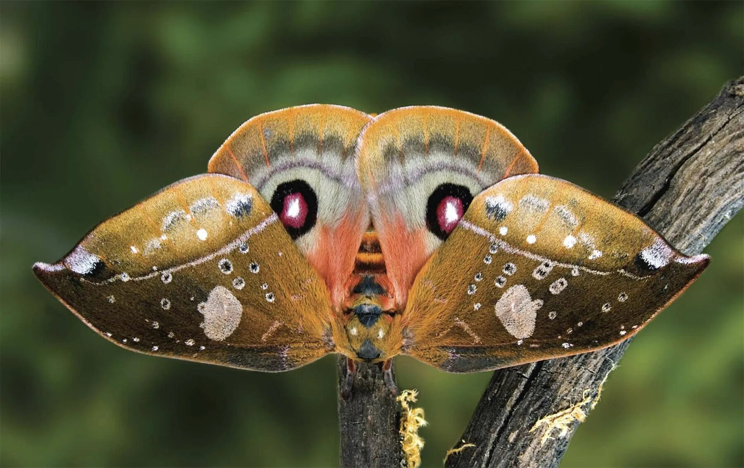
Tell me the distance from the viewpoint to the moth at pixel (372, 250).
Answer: approx. 7.7 inches
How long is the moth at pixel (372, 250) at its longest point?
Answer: approx. 4.3 inches
